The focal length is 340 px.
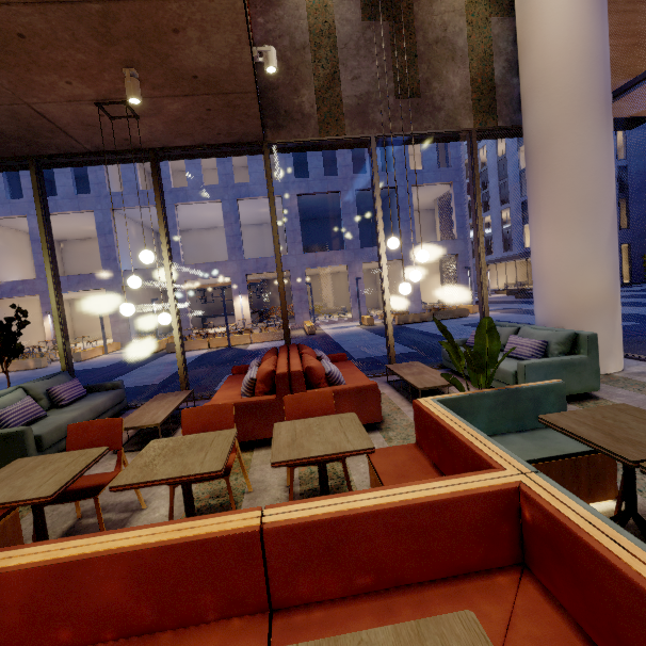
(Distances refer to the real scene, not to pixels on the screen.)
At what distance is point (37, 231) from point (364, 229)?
24208 mm

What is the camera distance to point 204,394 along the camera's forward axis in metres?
6.50

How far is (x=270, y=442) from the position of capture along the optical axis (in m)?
4.17

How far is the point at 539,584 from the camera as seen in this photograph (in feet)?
4.70

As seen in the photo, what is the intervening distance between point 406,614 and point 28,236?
110 ft

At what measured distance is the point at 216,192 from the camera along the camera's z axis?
22268 mm

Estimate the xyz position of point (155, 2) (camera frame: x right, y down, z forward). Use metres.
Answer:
(-1.58, -3.01, 3.14)

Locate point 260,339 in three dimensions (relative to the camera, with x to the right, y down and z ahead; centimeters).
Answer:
(-317, 82, 1732)

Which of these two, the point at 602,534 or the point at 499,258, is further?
the point at 499,258

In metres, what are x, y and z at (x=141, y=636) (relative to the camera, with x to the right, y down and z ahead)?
(-0.73, 1.25, 1.38)

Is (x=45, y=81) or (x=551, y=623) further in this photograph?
(x=45, y=81)

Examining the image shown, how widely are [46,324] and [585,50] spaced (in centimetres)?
2767

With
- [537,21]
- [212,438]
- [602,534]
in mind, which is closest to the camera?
[602,534]

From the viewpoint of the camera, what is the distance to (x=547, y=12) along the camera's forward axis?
17.0ft

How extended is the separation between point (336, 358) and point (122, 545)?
505 centimetres

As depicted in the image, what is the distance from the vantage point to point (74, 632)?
4.44ft

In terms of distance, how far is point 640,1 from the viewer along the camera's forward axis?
6.70 meters

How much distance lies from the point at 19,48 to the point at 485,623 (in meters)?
5.92

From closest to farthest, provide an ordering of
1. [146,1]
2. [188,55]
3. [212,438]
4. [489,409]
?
[212,438] < [489,409] < [146,1] < [188,55]

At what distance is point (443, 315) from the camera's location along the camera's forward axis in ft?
62.3

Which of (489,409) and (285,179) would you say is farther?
(285,179)

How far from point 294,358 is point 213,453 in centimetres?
259

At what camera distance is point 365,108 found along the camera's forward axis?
20.7ft
